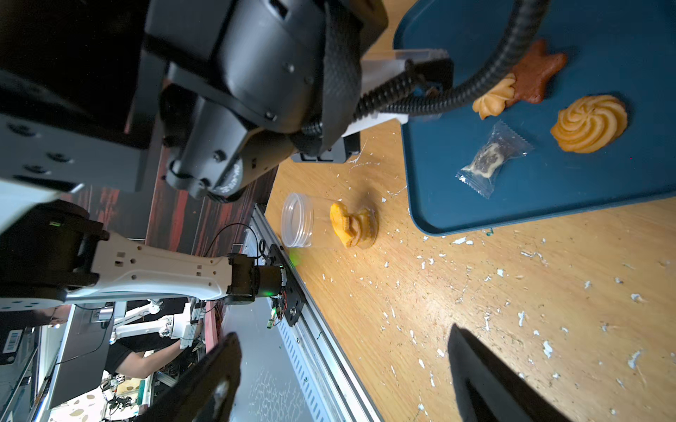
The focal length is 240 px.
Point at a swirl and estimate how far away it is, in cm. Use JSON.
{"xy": [588, 123], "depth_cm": 17.7}
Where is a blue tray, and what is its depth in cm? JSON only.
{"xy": [548, 204], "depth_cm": 19.8}
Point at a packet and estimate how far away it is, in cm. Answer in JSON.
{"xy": [492, 159], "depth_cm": 21.9}
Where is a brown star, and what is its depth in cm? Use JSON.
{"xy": [534, 72], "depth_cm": 20.6}
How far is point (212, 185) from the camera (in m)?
0.14
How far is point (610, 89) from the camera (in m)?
0.18
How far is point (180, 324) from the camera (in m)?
1.24
